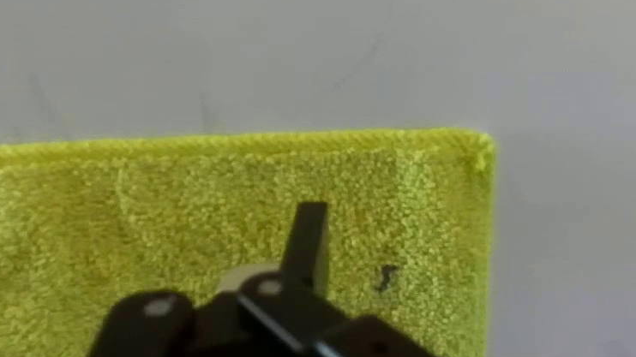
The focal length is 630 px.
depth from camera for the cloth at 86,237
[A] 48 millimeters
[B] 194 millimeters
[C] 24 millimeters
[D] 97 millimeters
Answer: [B] 194 millimeters
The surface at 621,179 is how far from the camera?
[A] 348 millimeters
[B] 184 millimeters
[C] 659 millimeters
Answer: [B] 184 millimeters
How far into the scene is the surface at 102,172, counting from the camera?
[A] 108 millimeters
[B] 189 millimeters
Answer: [B] 189 millimeters
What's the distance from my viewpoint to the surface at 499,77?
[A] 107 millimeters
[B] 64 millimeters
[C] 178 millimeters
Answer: [C] 178 millimeters
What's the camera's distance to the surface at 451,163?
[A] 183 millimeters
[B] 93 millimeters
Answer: [A] 183 millimeters
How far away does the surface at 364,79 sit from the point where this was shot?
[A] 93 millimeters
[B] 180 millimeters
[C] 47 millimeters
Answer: [B] 180 millimeters
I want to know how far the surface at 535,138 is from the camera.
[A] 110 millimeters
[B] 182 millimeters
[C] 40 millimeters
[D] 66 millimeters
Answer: [B] 182 millimeters
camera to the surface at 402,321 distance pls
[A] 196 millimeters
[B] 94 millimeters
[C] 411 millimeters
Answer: [A] 196 millimeters
